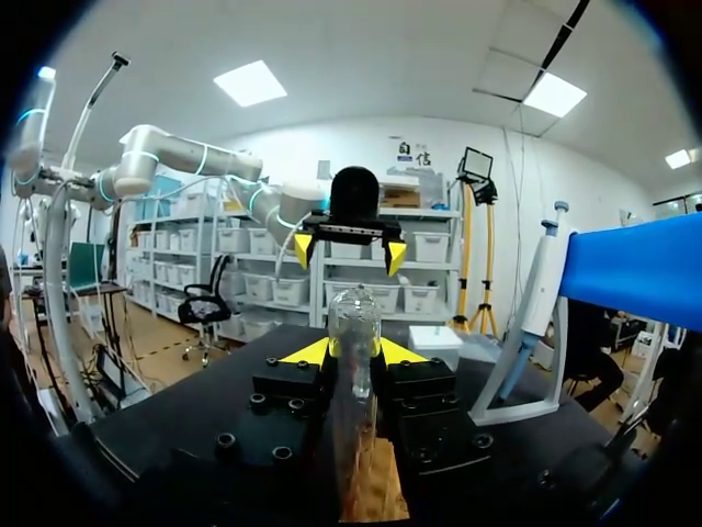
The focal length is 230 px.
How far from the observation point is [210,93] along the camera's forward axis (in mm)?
1689

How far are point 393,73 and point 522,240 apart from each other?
7.092 feet

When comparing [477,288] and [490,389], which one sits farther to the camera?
[477,288]

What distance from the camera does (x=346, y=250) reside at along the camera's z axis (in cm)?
187.0

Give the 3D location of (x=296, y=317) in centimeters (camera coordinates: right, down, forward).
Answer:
(-55.6, 58.1, 209.5)

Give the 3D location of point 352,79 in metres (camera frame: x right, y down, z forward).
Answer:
(-0.026, -1.685, 1.742)

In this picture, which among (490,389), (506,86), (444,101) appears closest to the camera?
(490,389)

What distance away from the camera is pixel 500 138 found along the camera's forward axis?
83.00 inches

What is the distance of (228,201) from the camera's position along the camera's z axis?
7.024 feet

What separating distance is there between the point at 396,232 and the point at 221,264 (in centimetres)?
196.8

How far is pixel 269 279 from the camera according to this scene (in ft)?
6.290

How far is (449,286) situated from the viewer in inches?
81.52

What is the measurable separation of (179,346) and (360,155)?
2.799 meters

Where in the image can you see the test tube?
(353, 318)

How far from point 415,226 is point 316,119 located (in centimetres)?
177.4

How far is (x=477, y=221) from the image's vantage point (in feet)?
6.946

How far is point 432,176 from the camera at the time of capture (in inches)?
88.08

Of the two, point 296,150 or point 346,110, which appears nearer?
point 346,110
